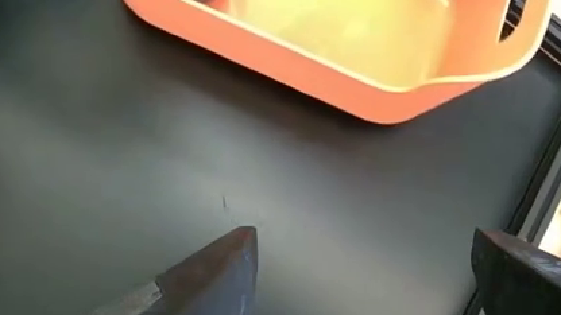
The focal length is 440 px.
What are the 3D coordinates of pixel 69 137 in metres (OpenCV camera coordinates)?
(-0.135, -0.012, 0.298)

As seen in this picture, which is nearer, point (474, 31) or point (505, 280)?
point (505, 280)

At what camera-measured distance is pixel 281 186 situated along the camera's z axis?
310mm

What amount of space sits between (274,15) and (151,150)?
0.136 metres

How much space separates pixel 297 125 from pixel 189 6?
11.0 centimetres

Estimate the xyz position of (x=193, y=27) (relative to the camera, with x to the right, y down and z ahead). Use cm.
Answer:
(-5.5, -8.3, 29.0)

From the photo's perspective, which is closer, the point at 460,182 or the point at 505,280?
the point at 505,280

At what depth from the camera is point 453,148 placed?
33.6 cm

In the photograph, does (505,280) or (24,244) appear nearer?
(505,280)

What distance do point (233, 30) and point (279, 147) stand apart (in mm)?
90

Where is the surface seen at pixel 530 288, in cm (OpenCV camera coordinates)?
(4.6, 2.4, 7.6)

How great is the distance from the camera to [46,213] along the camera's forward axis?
0.284 metres

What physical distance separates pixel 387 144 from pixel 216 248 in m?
0.257

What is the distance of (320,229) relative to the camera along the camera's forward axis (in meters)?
0.306

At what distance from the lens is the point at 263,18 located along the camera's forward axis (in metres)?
0.337

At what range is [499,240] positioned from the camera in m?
0.091

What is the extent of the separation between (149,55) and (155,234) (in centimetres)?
12.5

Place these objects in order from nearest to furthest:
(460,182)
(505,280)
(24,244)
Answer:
1. (505,280)
2. (24,244)
3. (460,182)

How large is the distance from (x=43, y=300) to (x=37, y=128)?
0.353ft

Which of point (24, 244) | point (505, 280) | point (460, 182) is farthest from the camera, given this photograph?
point (460, 182)

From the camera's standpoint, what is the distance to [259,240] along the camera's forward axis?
0.298 meters

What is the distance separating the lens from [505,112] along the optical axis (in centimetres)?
35.1

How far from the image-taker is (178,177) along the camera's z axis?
0.301 m
